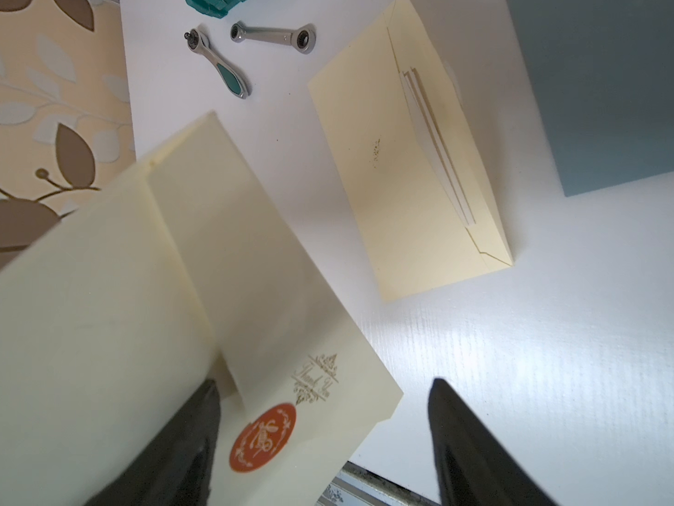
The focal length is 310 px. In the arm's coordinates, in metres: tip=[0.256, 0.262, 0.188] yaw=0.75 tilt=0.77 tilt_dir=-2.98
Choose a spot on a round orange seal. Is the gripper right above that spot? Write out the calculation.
Round orange seal: at (262, 440)
Where the gripper would land: (471, 282)
Error right in the image: about -0.024 m
Error up in the image: about -0.021 m
Image right, in the arm's axes = (cos(yaw), sin(yaw)) = (cos(0.75), sin(0.75)) = (0.732, 0.682)
Image up, in the arm's axes = (-sin(yaw), cos(yaw)) = (-0.682, 0.732)
Move = error right * image right + error up * image up = -0.024 * (0.732, 0.682) + (-0.021) * (-0.682, 0.732) = (-0.003, -0.032) m
Goal = tip + move = (0.256, 0.262) + (-0.003, -0.032) = (0.253, 0.230) m
Length of the move = sqrt((-0.003)^2 + (-0.032)^2) = 0.032 m
Lined up (within 0.02 m)? 0.032 >= 0.02, so no
